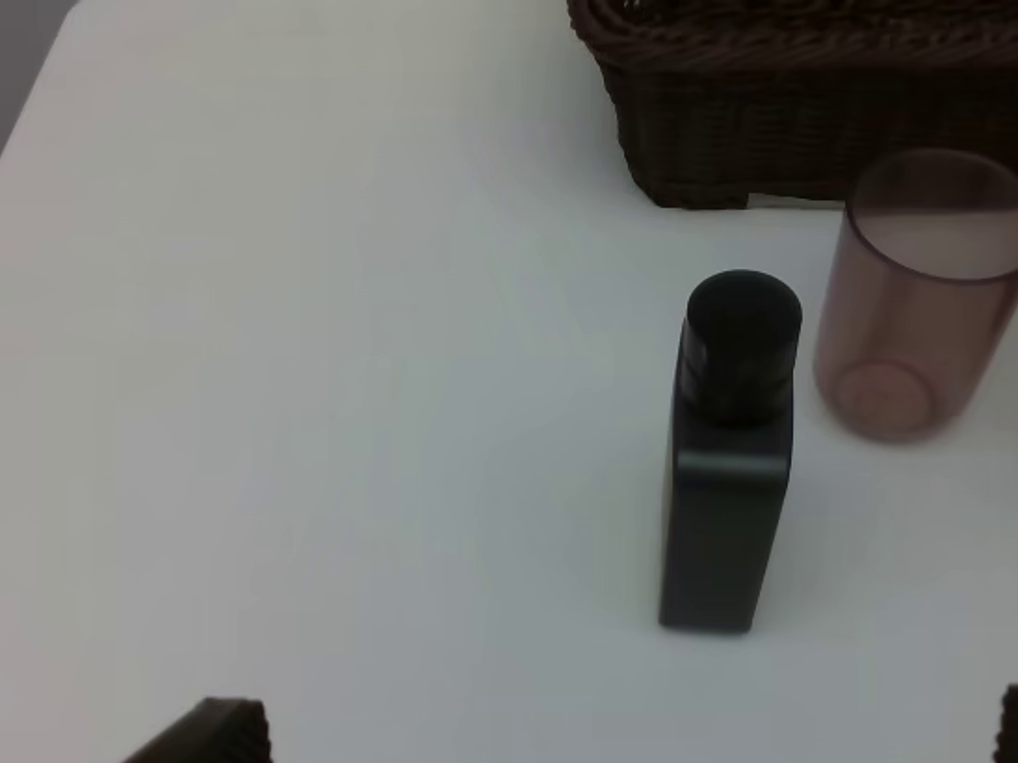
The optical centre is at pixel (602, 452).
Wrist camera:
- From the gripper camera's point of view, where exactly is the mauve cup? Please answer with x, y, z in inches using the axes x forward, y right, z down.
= (15.8, 4.8, -3.0)
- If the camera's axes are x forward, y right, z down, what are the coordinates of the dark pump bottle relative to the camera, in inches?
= (12.1, 1.4, -0.6)
